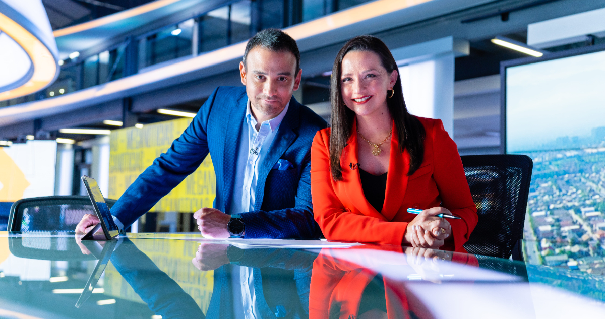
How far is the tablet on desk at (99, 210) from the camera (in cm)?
143.8
